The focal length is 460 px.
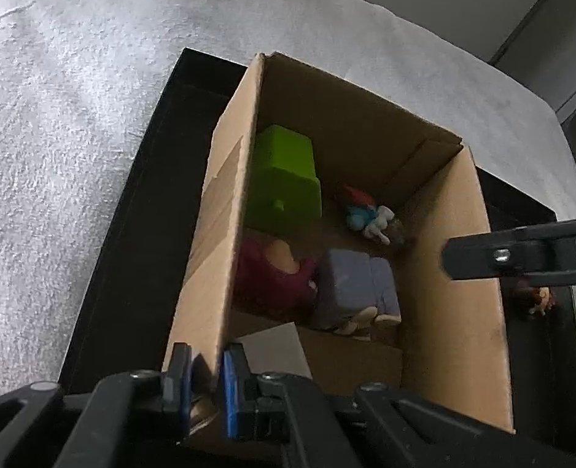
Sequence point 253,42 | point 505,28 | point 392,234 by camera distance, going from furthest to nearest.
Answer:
point 505,28 > point 253,42 > point 392,234

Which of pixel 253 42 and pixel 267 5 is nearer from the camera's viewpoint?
pixel 253 42

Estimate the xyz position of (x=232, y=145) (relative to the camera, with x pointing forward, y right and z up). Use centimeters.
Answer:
(23.2, -2.8, 4.5)

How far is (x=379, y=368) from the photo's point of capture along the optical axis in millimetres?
272

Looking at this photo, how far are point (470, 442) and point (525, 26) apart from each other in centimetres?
184.3

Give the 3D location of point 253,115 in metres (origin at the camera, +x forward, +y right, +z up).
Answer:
(0.218, -0.016, 0.058)

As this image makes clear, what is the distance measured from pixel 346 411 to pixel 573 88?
151.2 centimetres

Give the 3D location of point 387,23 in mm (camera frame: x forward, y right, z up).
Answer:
(578, 146, 288)

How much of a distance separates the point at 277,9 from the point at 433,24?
129.4cm

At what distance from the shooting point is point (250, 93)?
236 millimetres

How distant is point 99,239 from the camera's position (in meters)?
0.251

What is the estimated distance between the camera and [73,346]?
190 millimetres

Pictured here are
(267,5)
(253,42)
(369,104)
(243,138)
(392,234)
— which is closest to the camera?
(243,138)

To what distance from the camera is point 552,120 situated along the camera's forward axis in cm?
65.7

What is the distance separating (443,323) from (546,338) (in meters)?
0.210

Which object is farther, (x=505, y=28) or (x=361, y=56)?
(x=505, y=28)

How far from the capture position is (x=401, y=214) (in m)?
0.335

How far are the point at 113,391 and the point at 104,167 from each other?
8.76 inches

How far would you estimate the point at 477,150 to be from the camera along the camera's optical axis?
50.3 cm

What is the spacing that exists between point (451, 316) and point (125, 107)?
26.6 cm

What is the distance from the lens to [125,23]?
378 mm

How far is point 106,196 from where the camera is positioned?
269 millimetres

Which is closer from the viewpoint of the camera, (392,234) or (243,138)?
(243,138)
